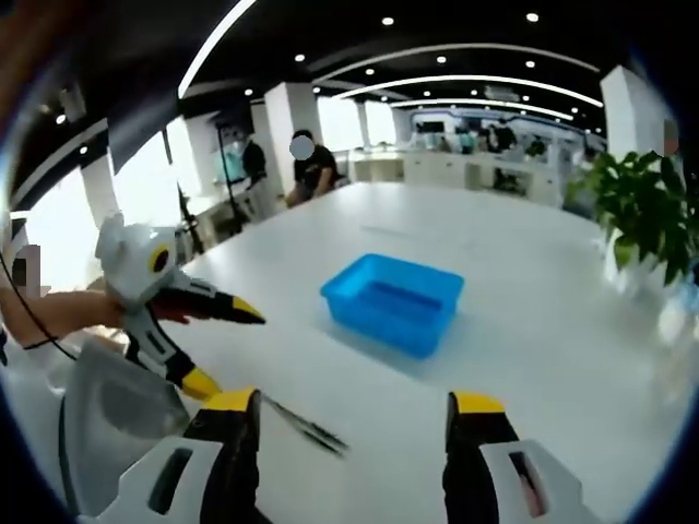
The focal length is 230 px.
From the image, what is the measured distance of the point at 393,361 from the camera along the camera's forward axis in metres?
0.263

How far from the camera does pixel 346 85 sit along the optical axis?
11.869ft

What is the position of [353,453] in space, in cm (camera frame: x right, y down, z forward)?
(0.1, 16.6, 17.6)

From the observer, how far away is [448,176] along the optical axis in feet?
7.488

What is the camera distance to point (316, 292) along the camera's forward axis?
16.01 inches

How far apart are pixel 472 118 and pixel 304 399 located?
5.952 meters

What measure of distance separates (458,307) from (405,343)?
118 mm

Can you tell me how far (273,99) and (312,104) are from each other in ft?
2.358

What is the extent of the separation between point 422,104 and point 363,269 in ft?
20.892

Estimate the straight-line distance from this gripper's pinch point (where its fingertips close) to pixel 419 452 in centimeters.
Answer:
12.4

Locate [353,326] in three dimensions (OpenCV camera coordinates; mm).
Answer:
(1, 65, 316)

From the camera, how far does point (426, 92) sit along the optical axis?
4.166 m

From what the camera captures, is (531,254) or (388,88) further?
(388,88)

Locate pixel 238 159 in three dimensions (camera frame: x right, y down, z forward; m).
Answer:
(-0.972, -1.027, 1.611)

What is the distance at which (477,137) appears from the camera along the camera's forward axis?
12.999 feet

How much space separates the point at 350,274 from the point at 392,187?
2.690 ft

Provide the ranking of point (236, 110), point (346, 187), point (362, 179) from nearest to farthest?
1. point (346, 187)
2. point (236, 110)
3. point (362, 179)

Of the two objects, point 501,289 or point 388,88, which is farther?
point 388,88

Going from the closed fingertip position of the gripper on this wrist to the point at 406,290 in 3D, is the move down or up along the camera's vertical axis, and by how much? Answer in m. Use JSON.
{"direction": "up", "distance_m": 0.044}

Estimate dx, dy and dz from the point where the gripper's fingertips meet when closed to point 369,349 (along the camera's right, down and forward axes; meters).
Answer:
(0.018, 0.028, 0.159)

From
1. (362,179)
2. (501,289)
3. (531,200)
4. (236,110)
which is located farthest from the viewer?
(362,179)

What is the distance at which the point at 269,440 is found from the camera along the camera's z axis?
0.190 meters

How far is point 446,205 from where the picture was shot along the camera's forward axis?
72.3cm

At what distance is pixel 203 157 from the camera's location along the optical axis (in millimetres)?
3121

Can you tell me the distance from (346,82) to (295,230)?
15.697 feet

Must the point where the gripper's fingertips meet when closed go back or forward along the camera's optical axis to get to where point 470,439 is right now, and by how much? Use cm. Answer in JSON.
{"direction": "back", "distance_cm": 4.2}

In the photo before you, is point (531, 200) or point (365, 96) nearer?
point (531, 200)
